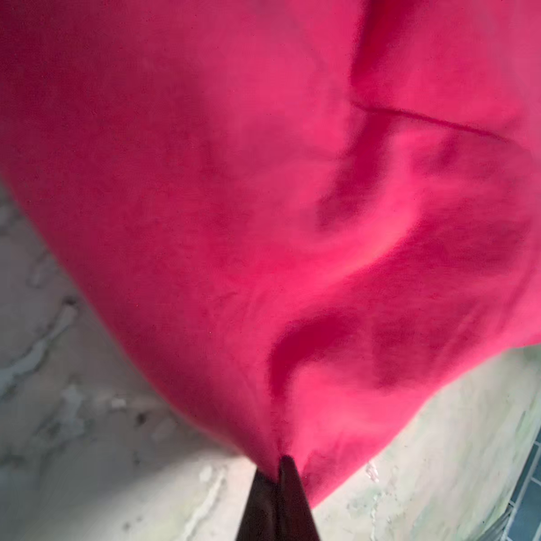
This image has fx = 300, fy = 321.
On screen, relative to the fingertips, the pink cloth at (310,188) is higher.
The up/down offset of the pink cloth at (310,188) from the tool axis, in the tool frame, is 75 mm up.
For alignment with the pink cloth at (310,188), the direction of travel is right.
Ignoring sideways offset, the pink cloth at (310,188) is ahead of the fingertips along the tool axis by 23 mm.
